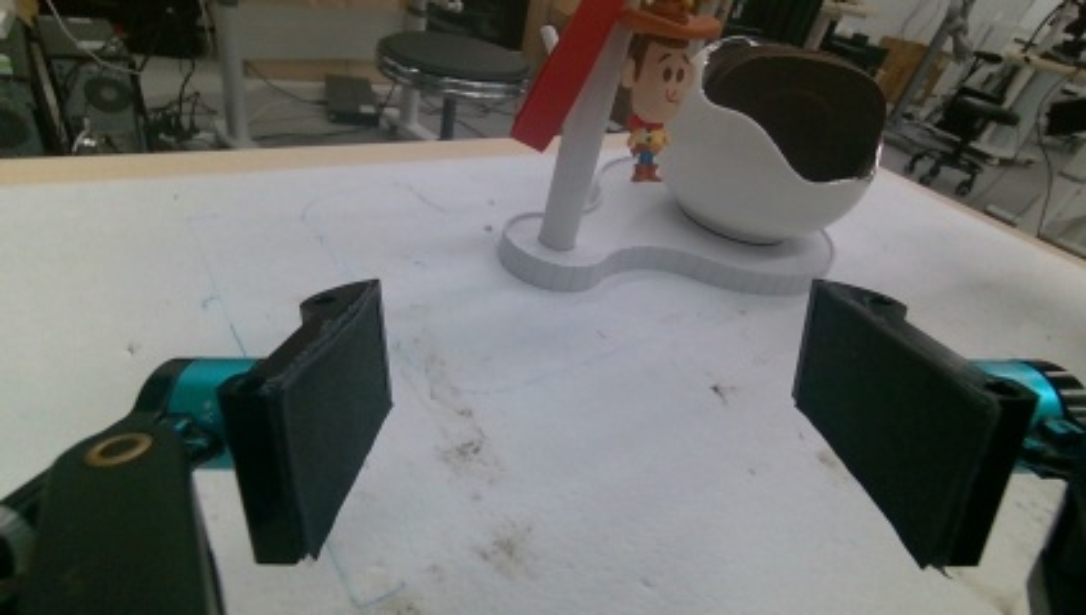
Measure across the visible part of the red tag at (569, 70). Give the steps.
True size ≈ 1.7 cm
Endpoints: (548, 60), (585, 78)
Size in the image = √((585 − 548)² + (78 − 60)²) = 41 px
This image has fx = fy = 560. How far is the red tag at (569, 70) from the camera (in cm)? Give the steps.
Distance from the camera = focal length × true size / size in the image = 560 × 1.7 / 41 = 23.2 cm
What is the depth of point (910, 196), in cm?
57.8
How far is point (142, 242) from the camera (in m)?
0.247
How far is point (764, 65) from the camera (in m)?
0.319
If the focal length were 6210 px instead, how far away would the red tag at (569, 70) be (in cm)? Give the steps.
Distance from the camera = focal length × true size / size in the image = 6210 × 1.7 / 41 = 257.5 cm
